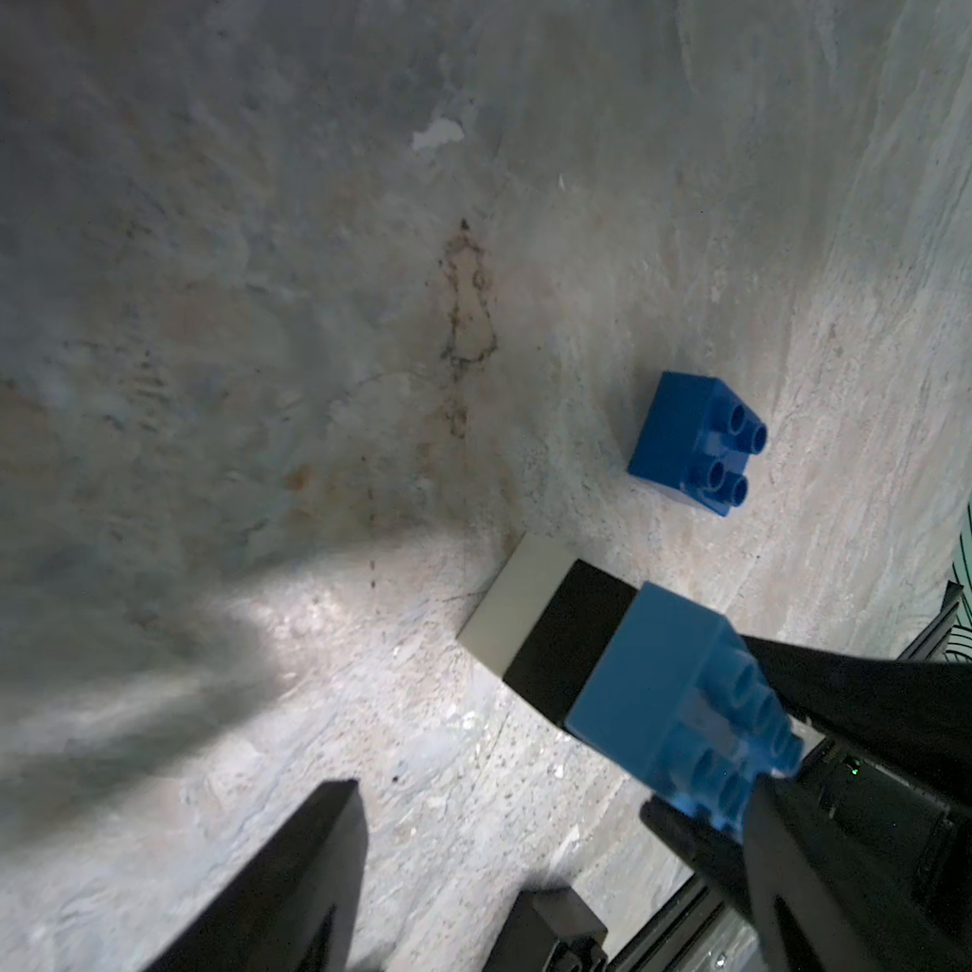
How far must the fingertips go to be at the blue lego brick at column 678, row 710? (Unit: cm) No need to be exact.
Around 3 centimeters, I'd say.
